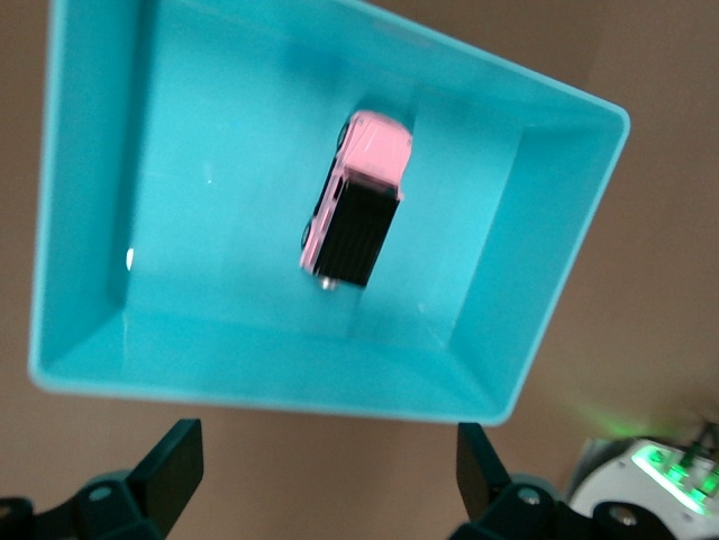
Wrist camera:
<question>Estimate the distance that separates the spot at pixel [187, 53] and the toy at [356, 206]. Tell me briefly.</question>
<answer>Estimated: 5.9 inches.</answer>
<question>Estimate the distance that separates the spot at pixel [199, 383] and the spot at pixel [279, 428]. Tell me briefly.</question>
<answer>Estimated: 5.3 inches.</answer>
<question>Estimate the distance that separates the spot at pixel [599, 79] and the spot at pixel [411, 113]. Tell me briefly.</question>
<answer>Estimated: 6.6 inches.</answer>
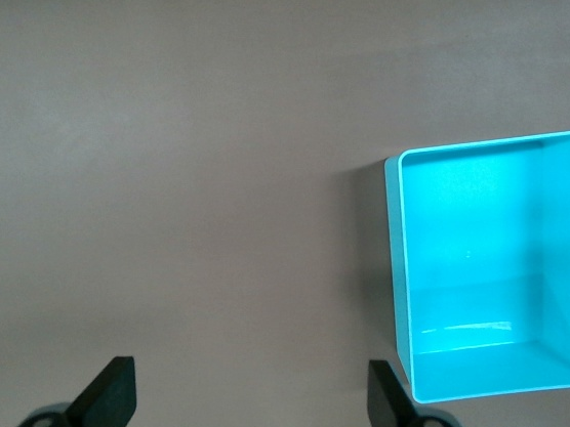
<question>Estimate the distance that separates the spot at pixel [82, 43] and the spot at pixel [541, 69]. Tell me briefly.</question>
<answer>Estimated: 24.2 inches.</answer>
<question>Estimate the distance that separates the bin at [399, 283] and the spot at pixel [7, 265]. Tell me briefly.</question>
<answer>Estimated: 22.0 inches.</answer>
<question>Estimate the distance that separates the spot at pixel [260, 386] and the spot at pixel [415, 207]. Tell me briefly.</question>
<answer>Estimated: 14.0 inches.</answer>
